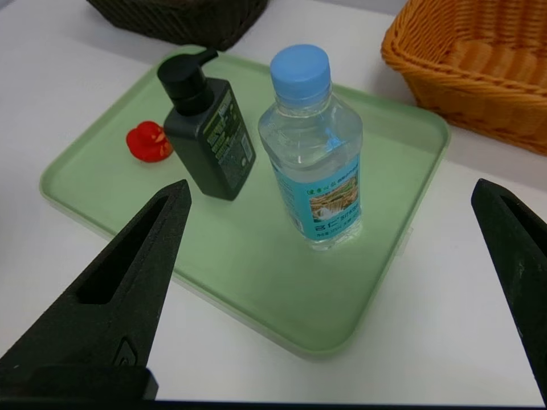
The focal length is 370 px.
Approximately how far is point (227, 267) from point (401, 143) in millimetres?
212

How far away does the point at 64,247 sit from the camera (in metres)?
0.386

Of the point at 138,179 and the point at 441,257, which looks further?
the point at 138,179

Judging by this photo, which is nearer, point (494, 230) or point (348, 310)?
point (494, 230)

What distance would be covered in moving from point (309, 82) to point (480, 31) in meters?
0.341

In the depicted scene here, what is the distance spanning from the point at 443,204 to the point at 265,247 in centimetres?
16.8

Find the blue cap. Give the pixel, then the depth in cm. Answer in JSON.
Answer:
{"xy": [301, 74], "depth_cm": 20.0}

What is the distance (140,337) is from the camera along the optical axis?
0.082 meters

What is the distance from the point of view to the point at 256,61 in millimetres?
487

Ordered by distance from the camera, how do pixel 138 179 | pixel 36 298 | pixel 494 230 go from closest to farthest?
pixel 494 230
pixel 36 298
pixel 138 179

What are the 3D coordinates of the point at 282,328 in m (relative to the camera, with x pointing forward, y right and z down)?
(0.297, 0.008, 0.099)

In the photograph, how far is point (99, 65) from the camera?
550 mm

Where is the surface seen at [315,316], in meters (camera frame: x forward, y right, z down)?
(0.297, 0.034, 0.090)

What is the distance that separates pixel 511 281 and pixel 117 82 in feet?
1.776

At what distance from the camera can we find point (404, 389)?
0.844 ft

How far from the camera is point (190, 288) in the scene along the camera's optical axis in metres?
0.333

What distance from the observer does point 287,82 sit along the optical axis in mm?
202

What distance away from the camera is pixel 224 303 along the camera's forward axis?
0.314 metres
